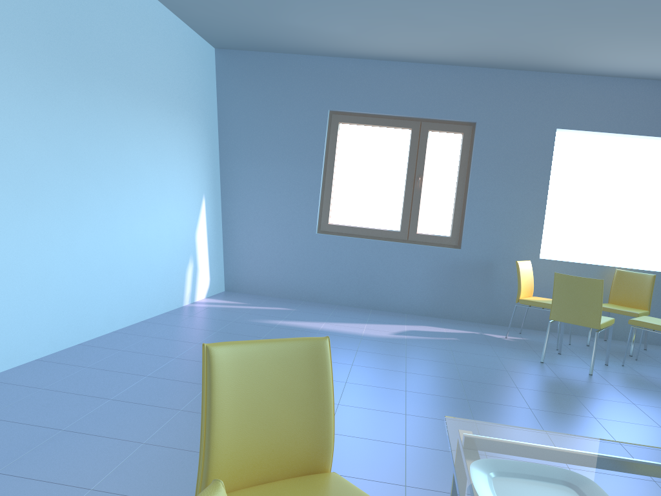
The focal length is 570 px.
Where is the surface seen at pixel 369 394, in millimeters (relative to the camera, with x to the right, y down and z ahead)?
(219, 821, 3216)

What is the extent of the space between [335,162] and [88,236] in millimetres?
2910

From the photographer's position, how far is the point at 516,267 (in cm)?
566

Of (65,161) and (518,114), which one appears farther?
(518,114)

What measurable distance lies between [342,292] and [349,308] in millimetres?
189

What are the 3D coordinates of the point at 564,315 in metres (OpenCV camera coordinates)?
(1.75, 0.51, 4.29)

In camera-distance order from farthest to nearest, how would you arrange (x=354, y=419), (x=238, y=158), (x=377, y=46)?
(x=238, y=158)
(x=377, y=46)
(x=354, y=419)

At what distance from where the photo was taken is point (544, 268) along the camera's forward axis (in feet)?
18.5

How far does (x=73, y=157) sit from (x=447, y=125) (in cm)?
362

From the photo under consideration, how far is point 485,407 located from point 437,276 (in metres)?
2.64

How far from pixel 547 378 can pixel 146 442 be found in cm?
276

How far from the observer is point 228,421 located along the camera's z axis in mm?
1288

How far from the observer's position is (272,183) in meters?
5.92

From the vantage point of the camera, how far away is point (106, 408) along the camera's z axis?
2.63m

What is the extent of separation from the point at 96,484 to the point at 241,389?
1011mm

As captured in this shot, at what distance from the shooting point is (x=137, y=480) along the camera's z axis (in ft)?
6.65

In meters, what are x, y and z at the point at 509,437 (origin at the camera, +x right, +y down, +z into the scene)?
(0.38, 0.40, 1.21)

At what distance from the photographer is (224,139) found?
5.96 m

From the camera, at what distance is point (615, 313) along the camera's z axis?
5562 mm

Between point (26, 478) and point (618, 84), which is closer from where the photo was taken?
point (26, 478)

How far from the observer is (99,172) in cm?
364

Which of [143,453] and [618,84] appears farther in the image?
[618,84]

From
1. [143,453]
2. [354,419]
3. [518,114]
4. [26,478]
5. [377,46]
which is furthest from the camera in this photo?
[518,114]
